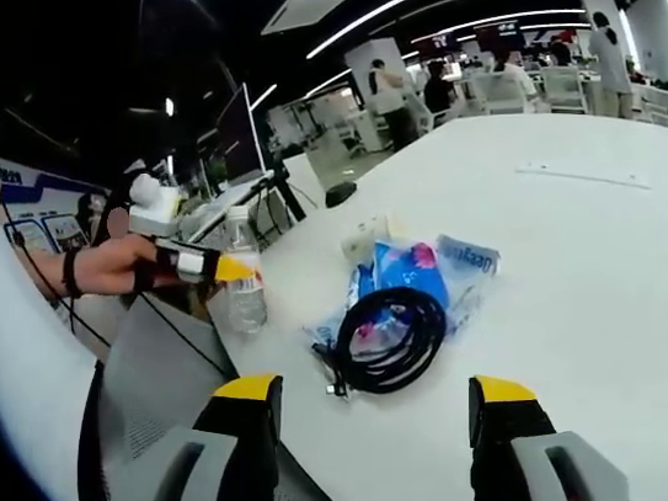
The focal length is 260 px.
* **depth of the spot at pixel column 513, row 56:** 177.2 cm
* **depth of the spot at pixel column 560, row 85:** 148.0 cm
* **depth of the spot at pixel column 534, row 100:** 163.6 cm
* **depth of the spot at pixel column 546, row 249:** 23.2 cm
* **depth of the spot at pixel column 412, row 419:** 17.3 cm
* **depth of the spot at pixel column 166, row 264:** 27.5 cm
